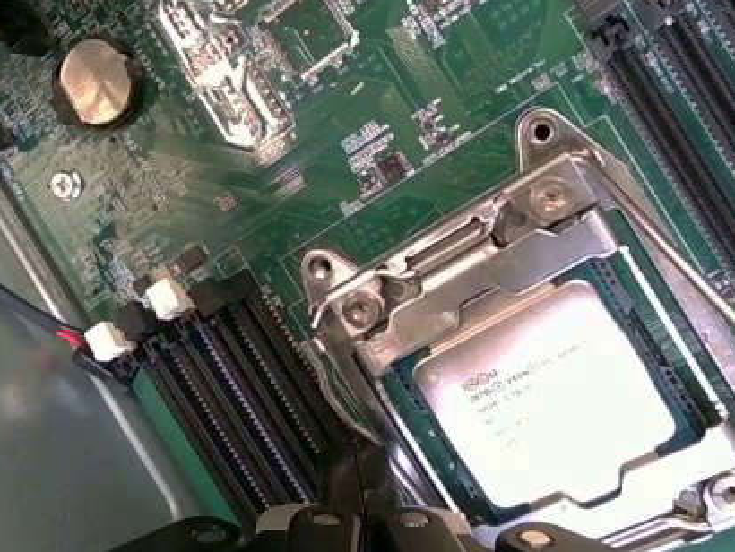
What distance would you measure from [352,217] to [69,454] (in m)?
0.09

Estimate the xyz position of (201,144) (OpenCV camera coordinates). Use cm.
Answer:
(-3.9, -3.1, 16.4)

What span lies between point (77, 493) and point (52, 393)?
0.082 ft

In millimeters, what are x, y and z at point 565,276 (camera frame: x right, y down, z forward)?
(39, 0, 146)

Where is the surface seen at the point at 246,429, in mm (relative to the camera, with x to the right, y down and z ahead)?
(-30, 38, 172)

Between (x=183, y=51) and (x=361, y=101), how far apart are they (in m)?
0.04

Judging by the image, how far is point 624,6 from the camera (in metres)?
0.12

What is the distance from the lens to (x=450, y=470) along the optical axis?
0.16 m

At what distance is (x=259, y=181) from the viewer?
0.16 meters

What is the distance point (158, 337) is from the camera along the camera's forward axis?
0.527 ft

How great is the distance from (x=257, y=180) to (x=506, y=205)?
0.06m

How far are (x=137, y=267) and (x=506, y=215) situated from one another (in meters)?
0.09

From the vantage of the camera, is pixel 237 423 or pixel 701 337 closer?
pixel 701 337

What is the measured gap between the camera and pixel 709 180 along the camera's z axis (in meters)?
0.14

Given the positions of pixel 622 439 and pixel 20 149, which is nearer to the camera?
pixel 622 439

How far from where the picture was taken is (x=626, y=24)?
0.417 ft

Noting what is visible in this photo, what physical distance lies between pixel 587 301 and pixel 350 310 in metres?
0.05

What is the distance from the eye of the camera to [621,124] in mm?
144

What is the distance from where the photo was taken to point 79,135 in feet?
0.56

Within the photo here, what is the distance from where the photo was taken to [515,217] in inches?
5.83

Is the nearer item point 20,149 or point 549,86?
point 549,86
